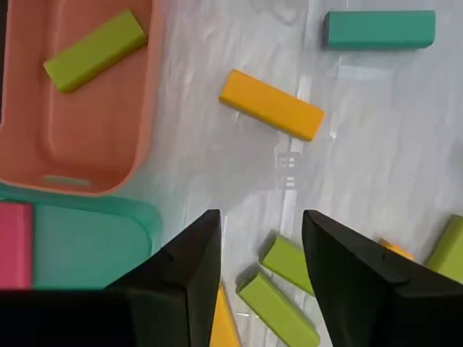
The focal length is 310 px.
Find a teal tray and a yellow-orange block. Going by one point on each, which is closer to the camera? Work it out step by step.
Teal tray: pixel (97, 232), depth ≈ 26.0 cm
Yellow-orange block: pixel (248, 94), depth ≈ 23.2 cm
Compare the depths: 23.2 < 26.0
Answer: yellow-orange block
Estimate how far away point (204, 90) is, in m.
0.249
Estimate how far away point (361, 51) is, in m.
0.244
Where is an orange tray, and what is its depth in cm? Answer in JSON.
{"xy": [68, 146], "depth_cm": 25.0}
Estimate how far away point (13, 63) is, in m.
0.208
